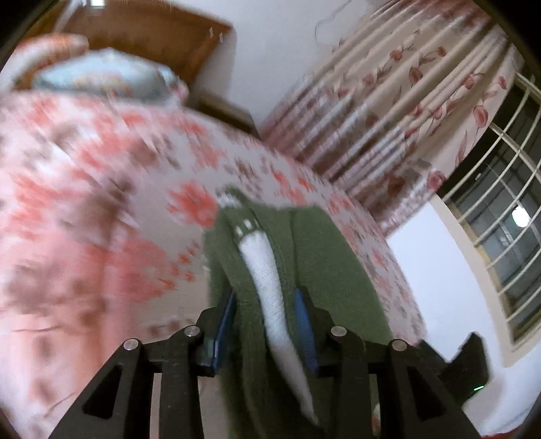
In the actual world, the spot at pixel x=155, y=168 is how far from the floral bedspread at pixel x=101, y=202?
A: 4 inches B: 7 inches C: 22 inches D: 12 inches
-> A
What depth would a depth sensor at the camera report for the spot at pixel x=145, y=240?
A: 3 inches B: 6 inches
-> B
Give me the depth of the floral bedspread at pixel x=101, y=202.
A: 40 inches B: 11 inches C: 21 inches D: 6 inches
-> D
